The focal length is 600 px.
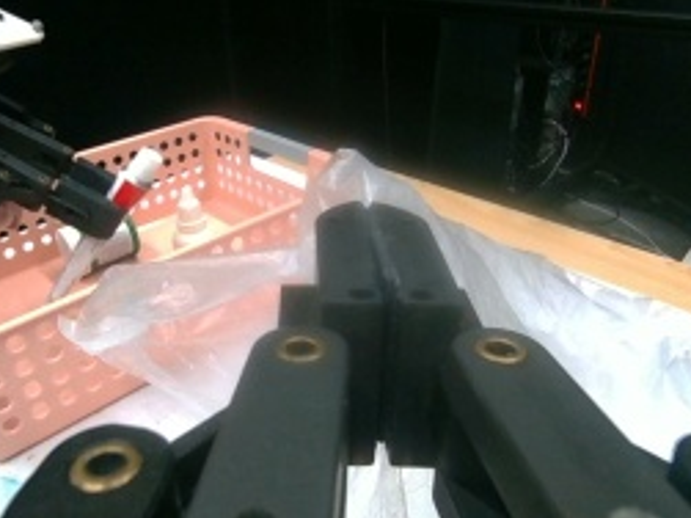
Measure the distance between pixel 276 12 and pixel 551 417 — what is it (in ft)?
5.029

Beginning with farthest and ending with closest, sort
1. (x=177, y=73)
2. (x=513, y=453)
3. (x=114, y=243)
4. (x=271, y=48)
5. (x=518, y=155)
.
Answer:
(x=518, y=155)
(x=271, y=48)
(x=177, y=73)
(x=114, y=243)
(x=513, y=453)

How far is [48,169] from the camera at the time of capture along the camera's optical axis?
358 mm

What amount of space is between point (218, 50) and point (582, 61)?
118.1 cm

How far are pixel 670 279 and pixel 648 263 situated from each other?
27 millimetres

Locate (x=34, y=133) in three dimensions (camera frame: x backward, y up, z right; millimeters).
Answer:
(-348, 75, -187)

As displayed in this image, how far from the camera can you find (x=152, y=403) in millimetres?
346

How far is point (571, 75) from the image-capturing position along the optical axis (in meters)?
1.886

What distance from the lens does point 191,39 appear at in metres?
1.300

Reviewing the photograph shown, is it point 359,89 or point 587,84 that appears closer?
point 359,89

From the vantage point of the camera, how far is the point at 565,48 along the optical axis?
1.880 meters

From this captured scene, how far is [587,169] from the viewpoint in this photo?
2007 millimetres

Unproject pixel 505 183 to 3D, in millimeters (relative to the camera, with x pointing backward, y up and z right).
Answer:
(-1798, 227, 473)

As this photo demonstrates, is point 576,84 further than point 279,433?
Yes

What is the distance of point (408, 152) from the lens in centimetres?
160.2

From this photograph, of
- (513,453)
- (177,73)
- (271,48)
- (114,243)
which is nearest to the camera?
(513,453)

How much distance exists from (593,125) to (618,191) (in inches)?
9.10

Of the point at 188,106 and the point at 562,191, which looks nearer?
the point at 188,106

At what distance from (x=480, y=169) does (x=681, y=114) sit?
58.1 centimetres

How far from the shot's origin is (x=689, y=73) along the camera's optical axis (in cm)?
164.7

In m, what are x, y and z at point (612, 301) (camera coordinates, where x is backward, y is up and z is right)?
(-0.414, -0.028, 0.180)

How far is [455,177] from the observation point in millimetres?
1652

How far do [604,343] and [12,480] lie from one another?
1.120 ft
